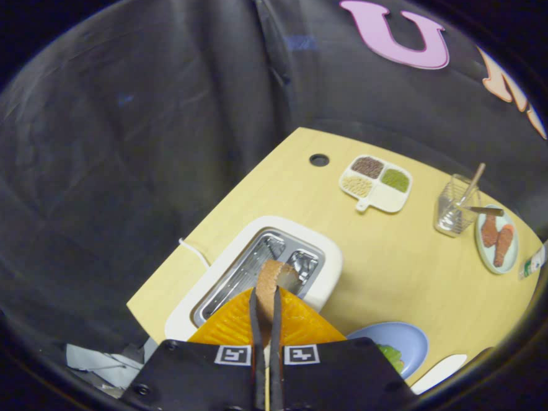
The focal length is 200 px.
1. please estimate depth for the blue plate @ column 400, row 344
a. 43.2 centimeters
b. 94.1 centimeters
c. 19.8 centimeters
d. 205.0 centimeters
c.
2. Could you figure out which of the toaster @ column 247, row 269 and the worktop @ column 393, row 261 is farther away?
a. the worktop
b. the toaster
a.
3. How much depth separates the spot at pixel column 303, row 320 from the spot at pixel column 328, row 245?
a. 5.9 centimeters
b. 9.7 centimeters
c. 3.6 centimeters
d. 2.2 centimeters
b.
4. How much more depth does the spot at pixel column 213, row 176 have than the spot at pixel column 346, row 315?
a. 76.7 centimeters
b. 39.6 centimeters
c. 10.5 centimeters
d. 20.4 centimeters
b.
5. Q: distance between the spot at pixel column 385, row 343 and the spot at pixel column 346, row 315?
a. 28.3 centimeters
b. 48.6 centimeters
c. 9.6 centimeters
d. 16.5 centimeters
c.
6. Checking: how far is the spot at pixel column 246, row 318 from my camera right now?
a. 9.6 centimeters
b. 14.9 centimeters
a.
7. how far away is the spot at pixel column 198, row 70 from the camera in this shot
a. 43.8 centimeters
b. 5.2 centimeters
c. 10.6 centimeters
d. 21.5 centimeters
a.
